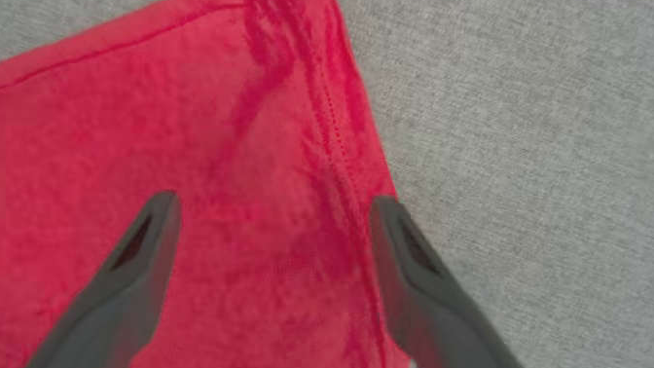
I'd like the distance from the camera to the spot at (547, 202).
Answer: 17.8 centimeters
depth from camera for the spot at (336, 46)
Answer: 15.3 centimeters
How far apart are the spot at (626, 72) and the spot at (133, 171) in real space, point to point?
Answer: 17.1 centimeters
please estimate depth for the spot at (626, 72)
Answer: 17.4 centimeters
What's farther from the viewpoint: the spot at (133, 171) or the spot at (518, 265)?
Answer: the spot at (518, 265)
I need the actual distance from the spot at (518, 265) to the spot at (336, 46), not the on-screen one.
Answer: 10.1 centimeters
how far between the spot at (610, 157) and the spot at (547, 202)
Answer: 2.6 centimeters
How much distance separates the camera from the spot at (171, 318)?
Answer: 16.6 centimeters
